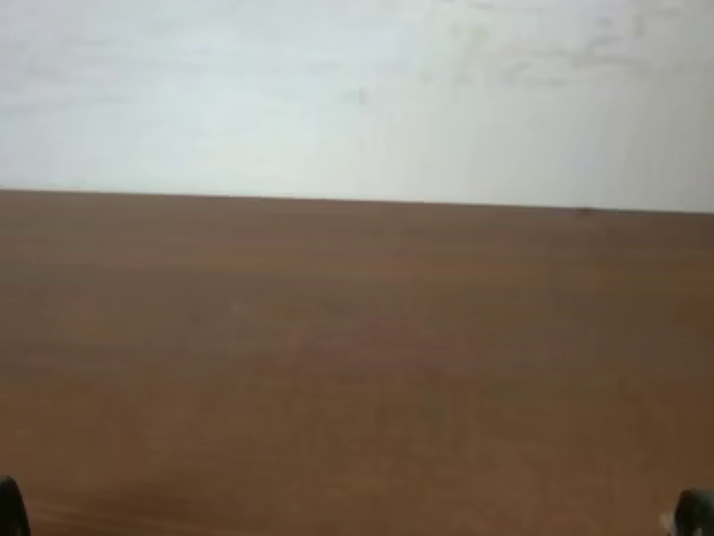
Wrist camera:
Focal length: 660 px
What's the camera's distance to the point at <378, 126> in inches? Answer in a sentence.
Its depth is about 23.6 inches.
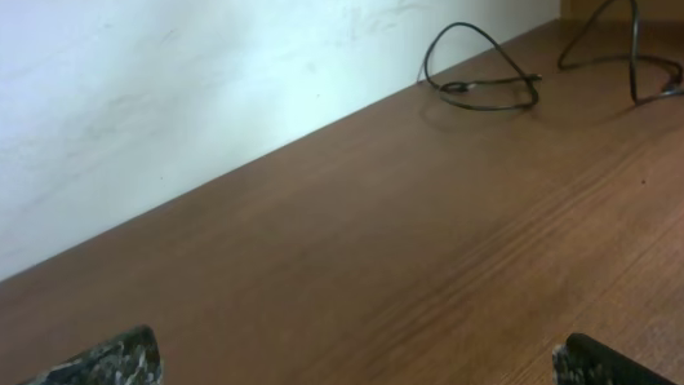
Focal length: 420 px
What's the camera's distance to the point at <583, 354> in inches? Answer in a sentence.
Its depth is about 3.3 inches.
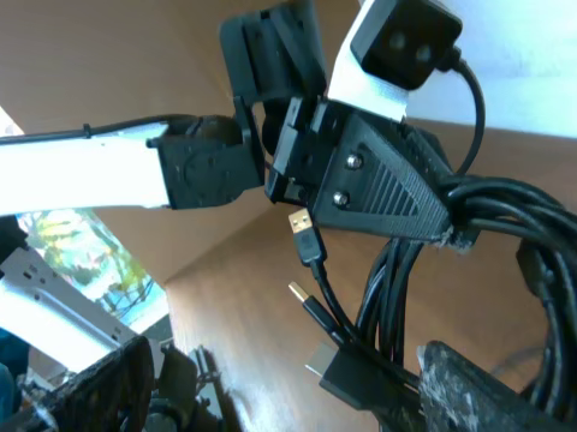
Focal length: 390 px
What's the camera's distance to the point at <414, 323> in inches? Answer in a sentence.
Its depth is about 21.0 inches.
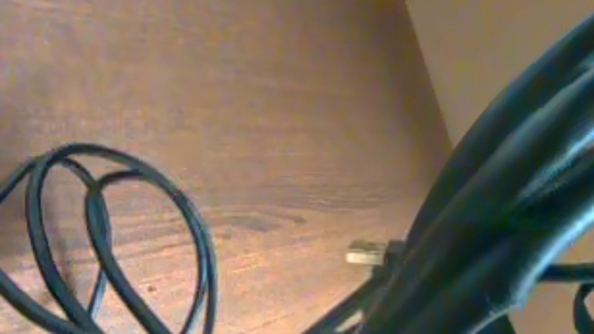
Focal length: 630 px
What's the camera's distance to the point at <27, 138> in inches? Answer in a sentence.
Its depth is about 16.2 inches.
